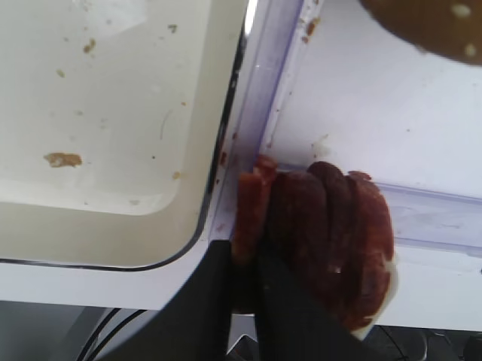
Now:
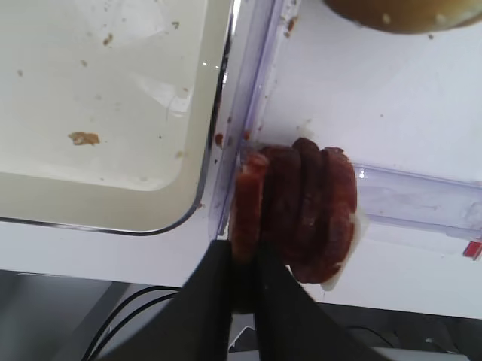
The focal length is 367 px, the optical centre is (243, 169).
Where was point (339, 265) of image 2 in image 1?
[370, 318]
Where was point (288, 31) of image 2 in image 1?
[307, 35]
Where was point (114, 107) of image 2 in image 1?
[98, 123]
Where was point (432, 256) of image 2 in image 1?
[449, 275]
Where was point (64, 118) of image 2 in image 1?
[38, 137]
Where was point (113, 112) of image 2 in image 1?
[97, 129]
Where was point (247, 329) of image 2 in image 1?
[244, 336]
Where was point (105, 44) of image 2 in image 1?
[85, 52]
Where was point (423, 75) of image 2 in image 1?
[459, 86]
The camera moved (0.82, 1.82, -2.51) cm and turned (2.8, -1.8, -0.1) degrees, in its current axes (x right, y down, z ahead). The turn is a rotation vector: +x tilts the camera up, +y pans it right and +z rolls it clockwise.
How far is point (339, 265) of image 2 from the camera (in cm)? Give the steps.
In image 1: (370, 318)
Lens distortion: small
With the camera's turn undone = (370, 318) rotated by (-2.8, 1.8, 0.1) degrees = (386, 341)
Disparity in y = 341 − 265 = 76 px
Pixels from centre = 341 − 169 = 172 px
Depth = (focal length × move down − pixels from centre × move ahead) / disparity = (367 × 1.82 − 172 × (-2.51)) / 76 = (667.94 − (-431.72)) / 76 = 1099.66 / 76 = 14.5 cm
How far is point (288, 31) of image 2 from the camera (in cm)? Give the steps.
In image 1: (307, 35)
Lens distortion: small
With the camera's turn undone = (307, 35) rotated by (-2.8, 1.8, 0.1) degrees = (318, 54)
Disparity in x = 318 − 288 = 30 px
Pixels from centre = 318 − 243 = 75 px
Depth = (focal length × move right − pixels from centre × move ahead) / disparity = (367 × 0.82 − 75 × (-2.51)) / 30 = (300.94 − (-188.25)) / 30 = 489.19 / 30 = 16.3 cm
